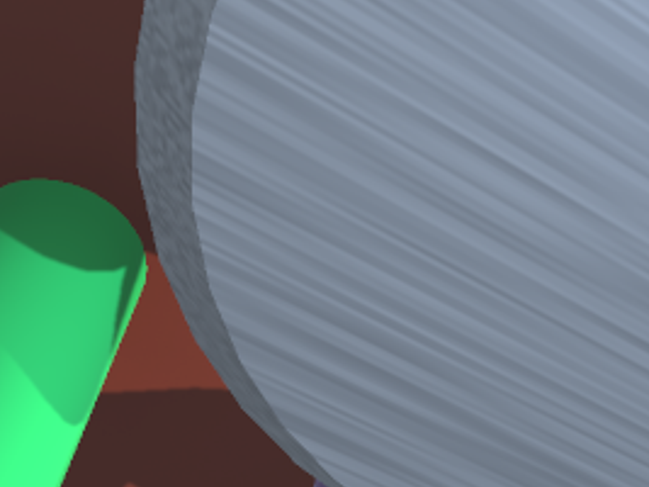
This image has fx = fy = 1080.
Find the distance between the surface at column 115, row 86 and the surface at column 10, row 310. -> Approximately 4.2cm.
What distance is the surface at column 176, row 322 from the camera at? -> Estimated at 20.7cm.
For this photo, is the surface at column 71, row 468 or the surface at column 47, row 142 closer to the camera? -> The nearer one is the surface at column 47, row 142.
Estimate the camera's range to the surface at column 30, row 269. -> 17.0cm, roughly.
Where along the depth axis is the surface at column 115, row 86, counting from the camera? -> The depth is 18.2cm.
In terms of distance from the camera, does the surface at column 71, row 183 exceed the surface at column 10, row 310? -> Yes.
